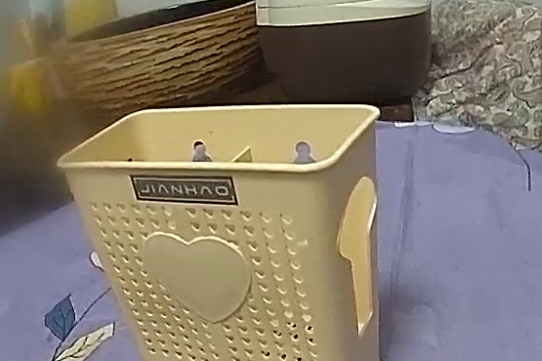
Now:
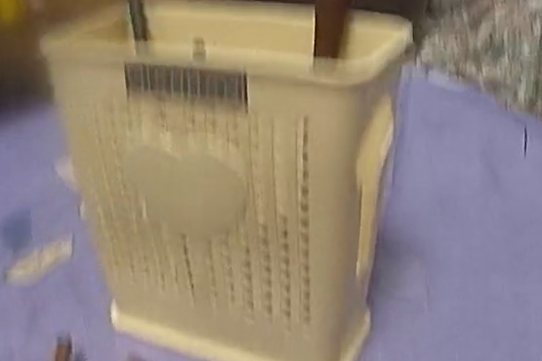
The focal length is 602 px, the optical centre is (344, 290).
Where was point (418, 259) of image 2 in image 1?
[429, 307]
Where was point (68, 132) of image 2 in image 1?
[91, 233]
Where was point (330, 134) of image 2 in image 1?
[309, 217]
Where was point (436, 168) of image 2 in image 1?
[444, 217]
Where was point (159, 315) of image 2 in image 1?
out of view
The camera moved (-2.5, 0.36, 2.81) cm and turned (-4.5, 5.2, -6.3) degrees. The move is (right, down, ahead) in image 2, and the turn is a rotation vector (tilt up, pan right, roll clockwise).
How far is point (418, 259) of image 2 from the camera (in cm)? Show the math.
In image 1: (429, 307)
Lens distortion: small
Corrected for the turn = (429, 307) rotated by (4.5, -5.2, 6.3) degrees = (374, 266)
Disparity in x = 374 - 418 = -44 px
Pixels from centre = 374 - 344 = 30 px
Depth = (focal length × move right - pixels from centre × move ahead) / disparity = (602 × (-2.5) - 30 × 2.81) / (-44) = (-1505 - 84.3) / (-44) = -1589.3 / (-44) = 36.1 cm
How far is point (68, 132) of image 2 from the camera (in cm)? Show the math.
In image 1: (91, 233)
Lens distortion: too large to triangulate
Estimated depth ≈ 23.2 cm
